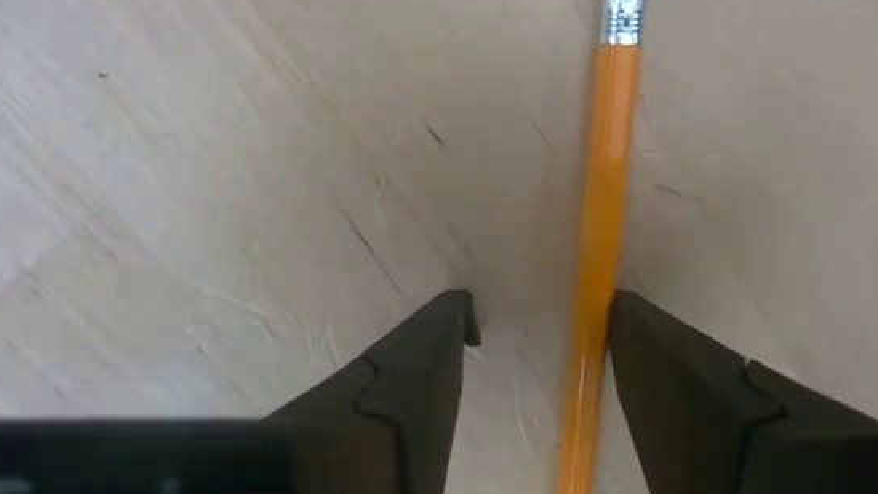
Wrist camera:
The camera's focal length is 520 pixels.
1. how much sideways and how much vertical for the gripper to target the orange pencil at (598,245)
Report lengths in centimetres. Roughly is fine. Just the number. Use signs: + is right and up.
+1, +2
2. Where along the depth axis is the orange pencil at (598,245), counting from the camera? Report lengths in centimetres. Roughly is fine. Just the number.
9
